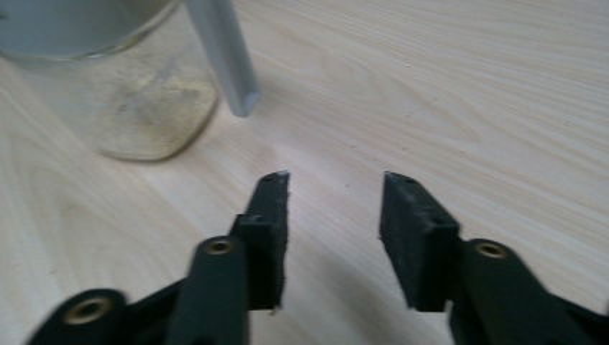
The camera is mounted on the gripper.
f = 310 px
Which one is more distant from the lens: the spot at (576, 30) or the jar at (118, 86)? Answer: the spot at (576, 30)
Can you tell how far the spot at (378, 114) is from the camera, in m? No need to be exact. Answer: 0.18 m
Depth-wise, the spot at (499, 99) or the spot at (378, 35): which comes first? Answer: the spot at (499, 99)
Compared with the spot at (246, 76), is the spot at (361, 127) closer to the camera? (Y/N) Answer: N
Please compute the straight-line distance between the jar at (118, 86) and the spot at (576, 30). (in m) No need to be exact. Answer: 0.29 m
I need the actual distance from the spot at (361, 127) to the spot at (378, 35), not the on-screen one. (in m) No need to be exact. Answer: 0.10 m
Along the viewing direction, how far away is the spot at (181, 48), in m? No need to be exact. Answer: 0.15 m
